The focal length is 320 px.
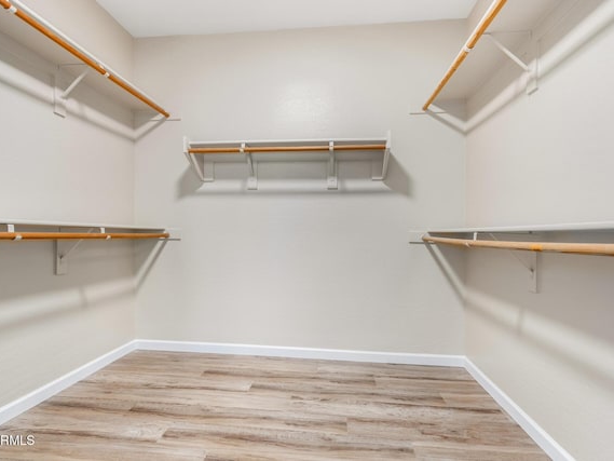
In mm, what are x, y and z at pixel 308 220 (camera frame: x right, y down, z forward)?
(6, -69, 2262)

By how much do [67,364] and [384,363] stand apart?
1959 mm

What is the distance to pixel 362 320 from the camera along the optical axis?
2233 millimetres

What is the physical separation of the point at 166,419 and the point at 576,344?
1.78m

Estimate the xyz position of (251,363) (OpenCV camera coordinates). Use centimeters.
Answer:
(-38, 91, 216)

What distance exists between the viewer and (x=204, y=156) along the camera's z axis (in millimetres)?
2296

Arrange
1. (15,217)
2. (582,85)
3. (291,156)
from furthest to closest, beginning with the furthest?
(291,156) → (15,217) → (582,85)

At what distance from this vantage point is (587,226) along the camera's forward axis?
82 cm

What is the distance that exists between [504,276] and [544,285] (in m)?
0.32

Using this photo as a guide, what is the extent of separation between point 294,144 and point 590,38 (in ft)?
4.87

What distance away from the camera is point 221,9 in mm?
2058

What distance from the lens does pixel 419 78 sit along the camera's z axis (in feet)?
7.17

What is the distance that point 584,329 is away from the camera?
45.1 inches

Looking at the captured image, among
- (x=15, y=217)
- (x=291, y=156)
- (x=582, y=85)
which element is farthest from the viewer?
(x=291, y=156)

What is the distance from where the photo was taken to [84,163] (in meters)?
1.91

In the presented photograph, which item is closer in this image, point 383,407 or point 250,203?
point 383,407

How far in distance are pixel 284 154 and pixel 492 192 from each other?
4.26 ft

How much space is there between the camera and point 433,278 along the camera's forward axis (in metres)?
2.19

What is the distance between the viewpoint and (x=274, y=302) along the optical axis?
90.2 inches

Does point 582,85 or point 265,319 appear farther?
point 265,319

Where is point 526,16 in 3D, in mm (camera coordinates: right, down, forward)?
(950, -927, 1386)

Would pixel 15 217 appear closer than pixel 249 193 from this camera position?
Yes

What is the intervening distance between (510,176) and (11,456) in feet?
8.42
